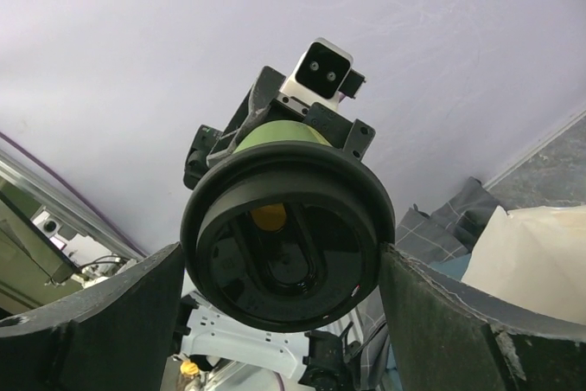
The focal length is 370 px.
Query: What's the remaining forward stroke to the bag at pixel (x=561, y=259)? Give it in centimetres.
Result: 10.1 cm
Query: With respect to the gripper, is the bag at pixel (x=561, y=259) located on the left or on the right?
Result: right
